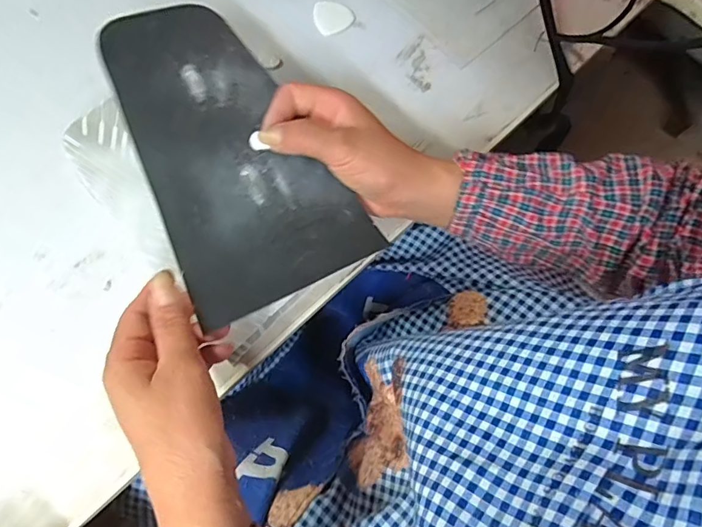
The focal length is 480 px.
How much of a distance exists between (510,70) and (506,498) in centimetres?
43.0

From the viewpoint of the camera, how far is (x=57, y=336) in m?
0.388

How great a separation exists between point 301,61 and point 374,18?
95 millimetres

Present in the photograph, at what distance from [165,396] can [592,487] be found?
20.7cm

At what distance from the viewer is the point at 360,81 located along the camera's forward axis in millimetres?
500

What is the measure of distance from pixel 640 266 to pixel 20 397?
47.6cm

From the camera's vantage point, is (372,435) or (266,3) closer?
(372,435)

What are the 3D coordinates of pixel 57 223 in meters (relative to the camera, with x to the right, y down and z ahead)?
(-0.253, -0.034, 0.409)

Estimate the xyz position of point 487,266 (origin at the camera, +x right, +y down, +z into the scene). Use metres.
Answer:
(0.128, 0.004, 0.457)

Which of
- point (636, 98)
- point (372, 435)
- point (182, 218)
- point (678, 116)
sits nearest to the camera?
point (182, 218)

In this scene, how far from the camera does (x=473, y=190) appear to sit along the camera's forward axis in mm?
348

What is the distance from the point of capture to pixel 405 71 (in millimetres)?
499

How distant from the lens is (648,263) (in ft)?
1.099

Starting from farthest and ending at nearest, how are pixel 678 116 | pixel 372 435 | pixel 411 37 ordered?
pixel 678 116 > pixel 411 37 > pixel 372 435

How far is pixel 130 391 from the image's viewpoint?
0.832ft

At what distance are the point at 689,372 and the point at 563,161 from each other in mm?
192

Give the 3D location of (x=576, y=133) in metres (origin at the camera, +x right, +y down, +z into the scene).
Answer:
(0.586, -0.338, 1.289)

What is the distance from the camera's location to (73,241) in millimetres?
406

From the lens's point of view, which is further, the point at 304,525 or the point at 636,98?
the point at 636,98

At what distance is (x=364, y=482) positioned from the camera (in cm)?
36.9

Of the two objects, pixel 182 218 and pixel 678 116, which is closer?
pixel 182 218

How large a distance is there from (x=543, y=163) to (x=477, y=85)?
17.3 centimetres

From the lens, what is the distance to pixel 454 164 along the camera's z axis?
0.352m
